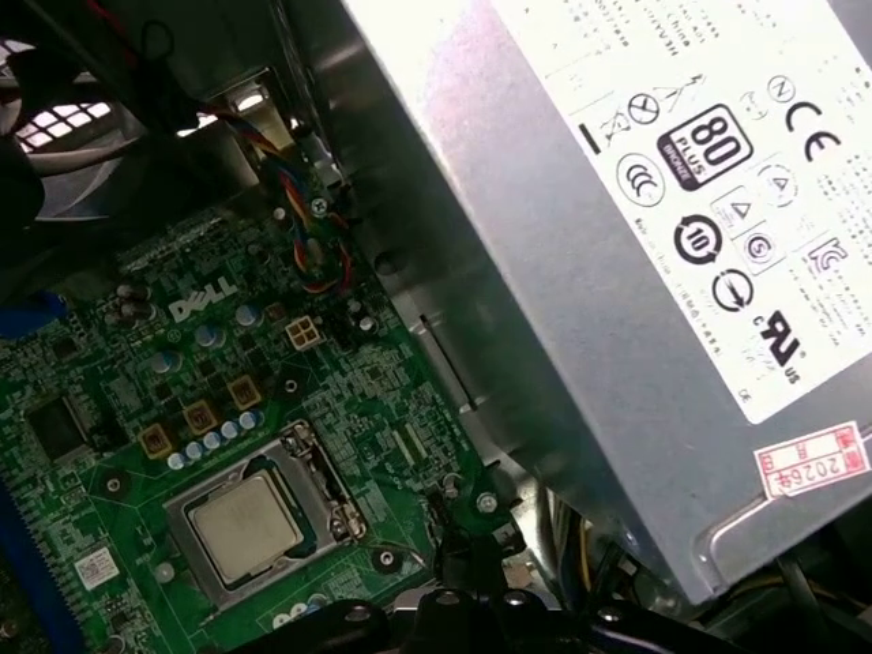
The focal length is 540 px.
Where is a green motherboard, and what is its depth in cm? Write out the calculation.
Pixel: (228, 436)
Edges: (34, 540), (417, 346)
Apparent span = √((417 − 34)² + (540 − 346)²) = 429 px
Physical span ≈ 16.1 cm
Distance from the camera = focal length × physical span / apparent span = 540 × 16.1 / 429 = 20.3 cm
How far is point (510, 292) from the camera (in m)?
0.072
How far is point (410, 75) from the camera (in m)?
0.073
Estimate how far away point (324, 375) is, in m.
0.210
